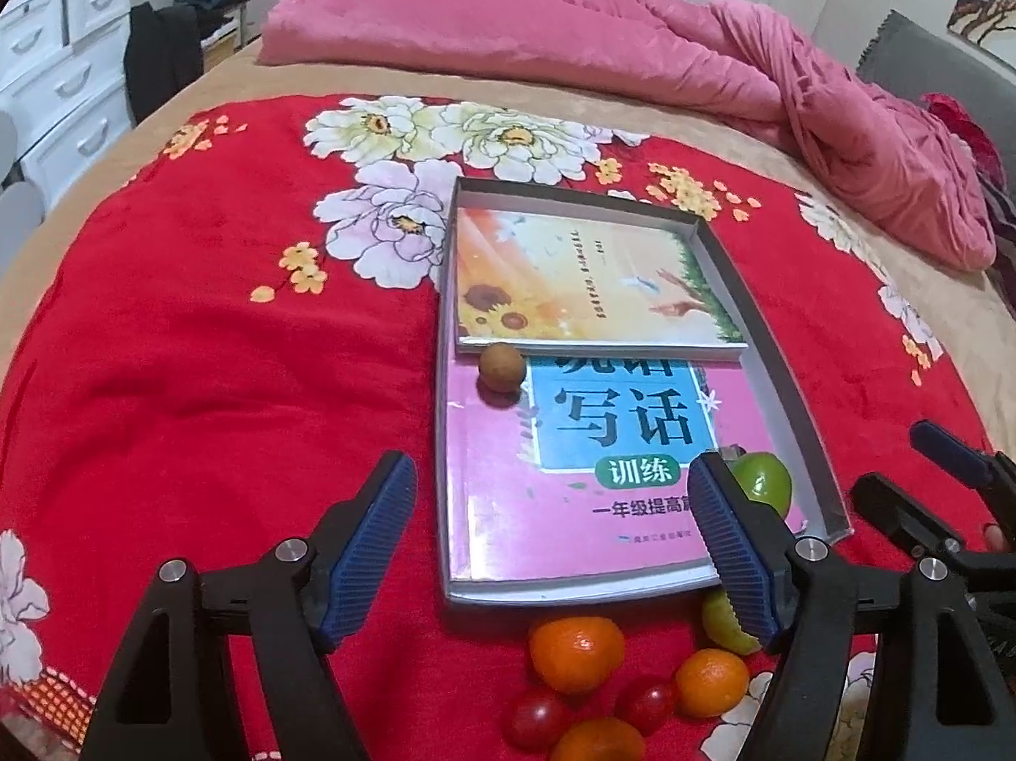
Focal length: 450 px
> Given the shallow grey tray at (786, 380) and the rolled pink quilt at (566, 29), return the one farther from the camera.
the rolled pink quilt
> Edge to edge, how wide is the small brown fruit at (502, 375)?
Somewhere near 0.027 meters.
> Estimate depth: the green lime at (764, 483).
It's 0.209 meters away.
